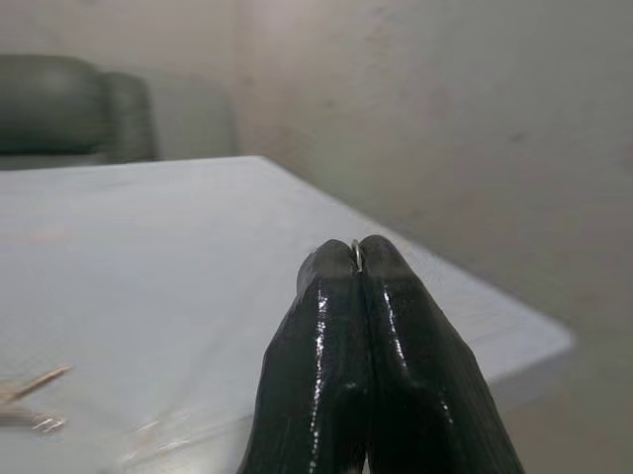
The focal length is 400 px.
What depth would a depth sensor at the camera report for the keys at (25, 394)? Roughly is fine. Estimated at 263 mm.
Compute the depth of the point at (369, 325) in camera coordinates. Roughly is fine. It's roughly 69 mm from the lens.
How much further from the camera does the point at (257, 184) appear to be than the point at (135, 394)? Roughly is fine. That's about 549 mm.
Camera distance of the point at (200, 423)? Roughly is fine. 243 mm or so.
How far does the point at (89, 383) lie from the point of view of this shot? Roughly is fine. Looks like 275 mm.
